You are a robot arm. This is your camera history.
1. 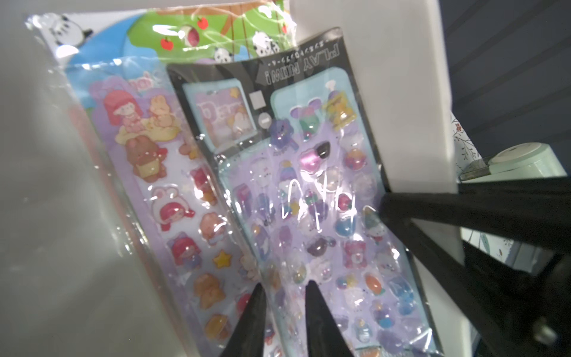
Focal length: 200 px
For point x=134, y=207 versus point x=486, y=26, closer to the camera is point x=134, y=207.
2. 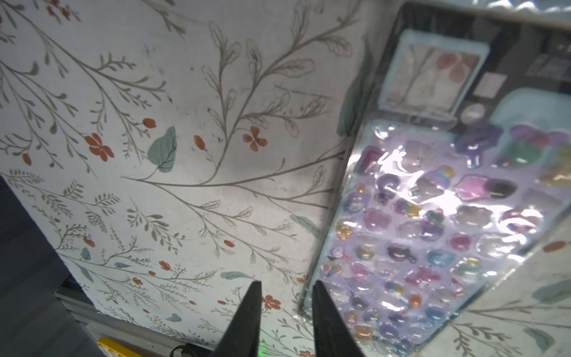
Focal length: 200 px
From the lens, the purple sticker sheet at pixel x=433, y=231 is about 10.2 centimetres away.
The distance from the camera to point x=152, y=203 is 14.4 centimetres.
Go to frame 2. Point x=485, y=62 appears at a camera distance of 6.8 centimetres.
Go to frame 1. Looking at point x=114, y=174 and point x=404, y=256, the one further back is point x=404, y=256.
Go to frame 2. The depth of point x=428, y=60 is 7.1 centimetres.
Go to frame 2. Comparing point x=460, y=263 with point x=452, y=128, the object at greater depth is point x=460, y=263.
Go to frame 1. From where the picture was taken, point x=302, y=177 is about 9.6 centimetres away.
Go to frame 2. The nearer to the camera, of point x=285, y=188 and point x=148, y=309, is point x=285, y=188.
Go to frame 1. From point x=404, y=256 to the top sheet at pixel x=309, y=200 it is 6.4 centimetres.
